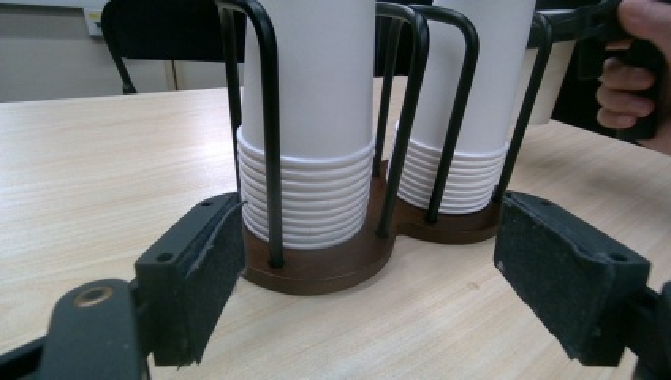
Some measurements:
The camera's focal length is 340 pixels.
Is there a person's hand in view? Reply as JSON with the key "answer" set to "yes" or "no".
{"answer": "yes"}
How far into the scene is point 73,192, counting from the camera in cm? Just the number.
23.7
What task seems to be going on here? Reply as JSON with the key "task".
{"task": "handling paper cups at a rack with grippers"}
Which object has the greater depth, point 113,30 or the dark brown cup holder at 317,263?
point 113,30
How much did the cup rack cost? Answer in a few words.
Can't tell from the photo.
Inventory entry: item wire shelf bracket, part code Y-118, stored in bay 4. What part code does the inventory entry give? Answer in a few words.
Y-118
